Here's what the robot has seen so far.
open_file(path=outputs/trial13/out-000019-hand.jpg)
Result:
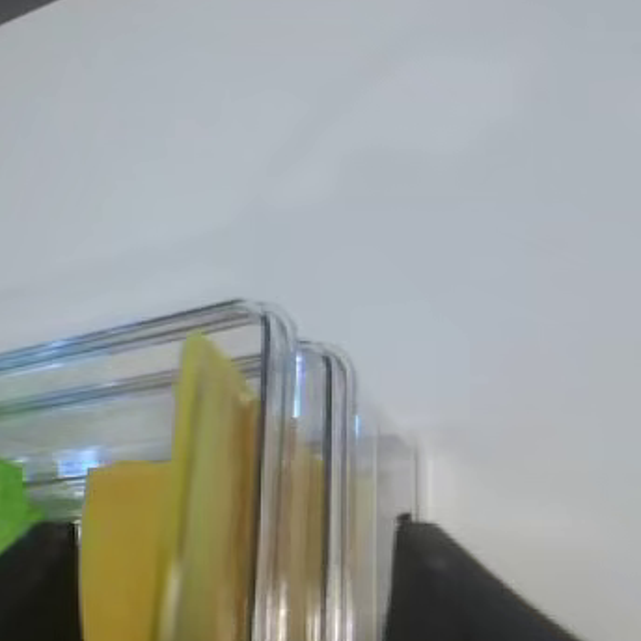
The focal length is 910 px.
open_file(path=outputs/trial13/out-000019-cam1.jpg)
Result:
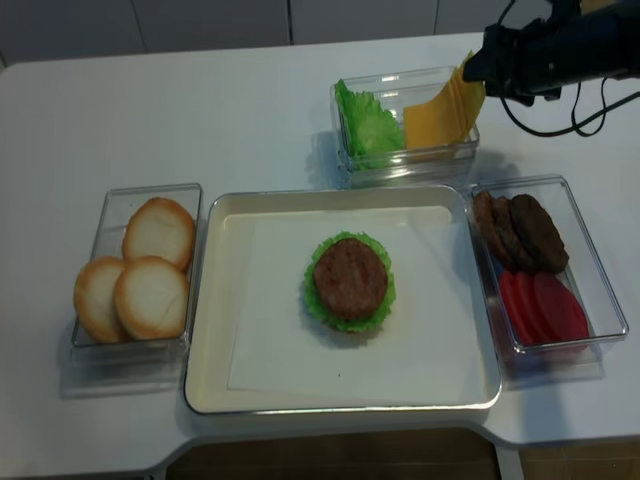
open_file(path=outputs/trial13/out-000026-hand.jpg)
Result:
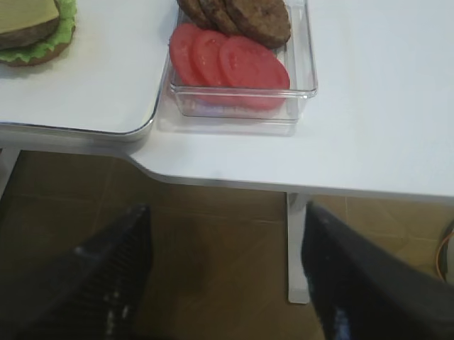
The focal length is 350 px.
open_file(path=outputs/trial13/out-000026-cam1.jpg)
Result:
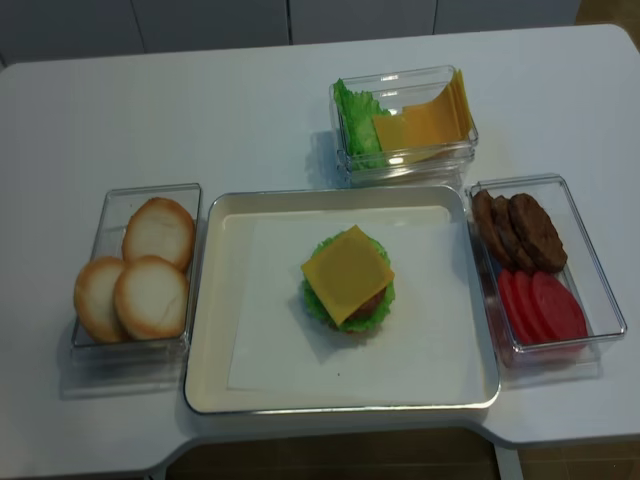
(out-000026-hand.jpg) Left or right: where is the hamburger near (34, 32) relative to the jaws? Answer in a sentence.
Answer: The hamburger near (34, 32) is positioned to the gripper's left.
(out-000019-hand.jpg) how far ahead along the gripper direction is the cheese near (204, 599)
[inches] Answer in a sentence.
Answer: Measured along the approach axis, the fingertips are short of the cheese near (204, 599) by 0.5 inches.
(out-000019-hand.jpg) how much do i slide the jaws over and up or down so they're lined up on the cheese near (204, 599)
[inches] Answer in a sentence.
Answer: The planar move that aligns the end effector with the cheese near (204, 599) is 0.2 inches left and 0.4 inches down.
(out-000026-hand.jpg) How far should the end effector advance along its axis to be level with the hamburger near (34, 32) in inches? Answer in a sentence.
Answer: Along the tool axis, the hamburger near (34, 32) sits beyond the tool tip by 10.4 inches.
